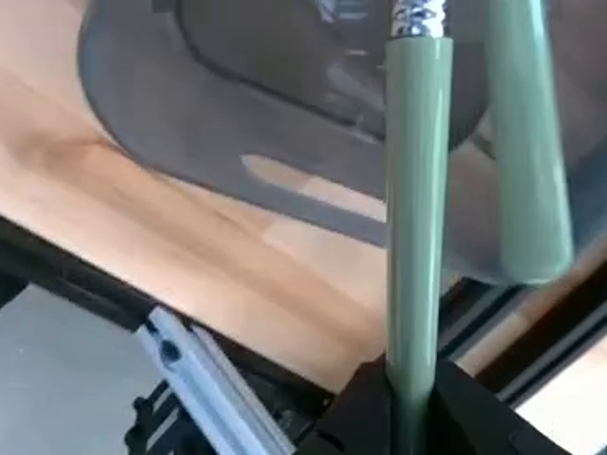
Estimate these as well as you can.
left-right and up-down from the gripper's centerline to the grey tray at (229, 82) - left: 5.4 centimeters / up: 6.0 centimeters
